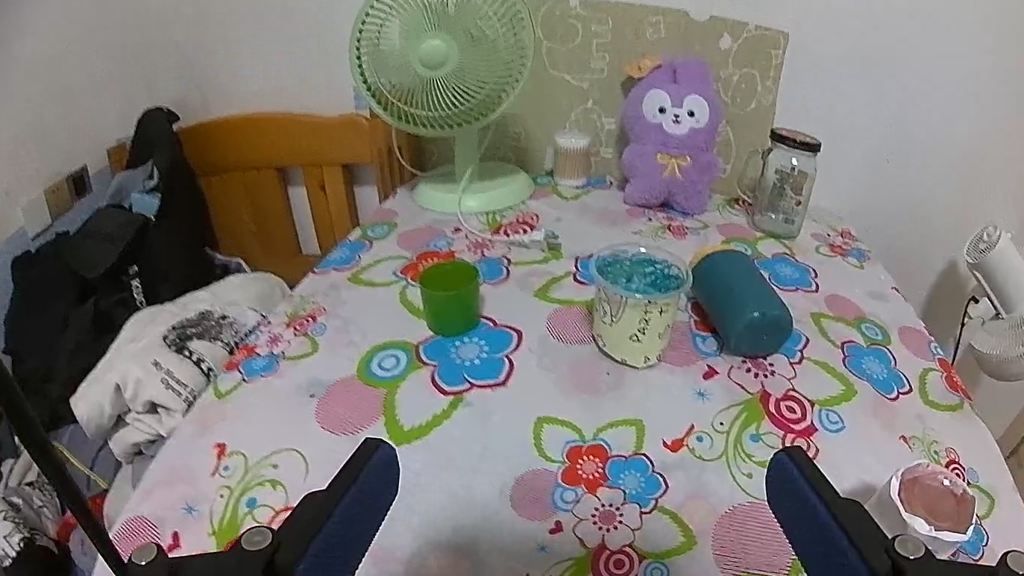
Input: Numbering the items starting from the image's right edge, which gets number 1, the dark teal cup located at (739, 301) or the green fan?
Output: the dark teal cup
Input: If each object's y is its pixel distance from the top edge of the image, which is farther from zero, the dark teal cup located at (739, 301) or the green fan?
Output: the dark teal cup
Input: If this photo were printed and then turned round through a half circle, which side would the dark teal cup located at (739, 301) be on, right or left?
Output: left
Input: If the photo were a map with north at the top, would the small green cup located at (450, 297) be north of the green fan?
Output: no
